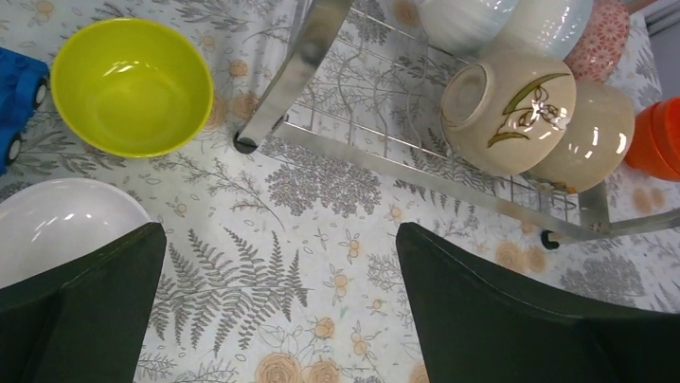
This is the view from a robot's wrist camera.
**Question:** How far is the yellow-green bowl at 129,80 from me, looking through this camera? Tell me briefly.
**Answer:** The camera is 33.9 cm from the yellow-green bowl at 129,80.

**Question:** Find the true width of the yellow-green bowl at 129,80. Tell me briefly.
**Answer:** The yellow-green bowl at 129,80: about 11.2 cm.

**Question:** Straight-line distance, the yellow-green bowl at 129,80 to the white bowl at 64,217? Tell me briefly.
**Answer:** 12.5 cm

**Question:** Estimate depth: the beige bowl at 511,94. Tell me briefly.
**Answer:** 32.6 cm.

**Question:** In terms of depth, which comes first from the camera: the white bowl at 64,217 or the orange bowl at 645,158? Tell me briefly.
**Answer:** I'd say the white bowl.

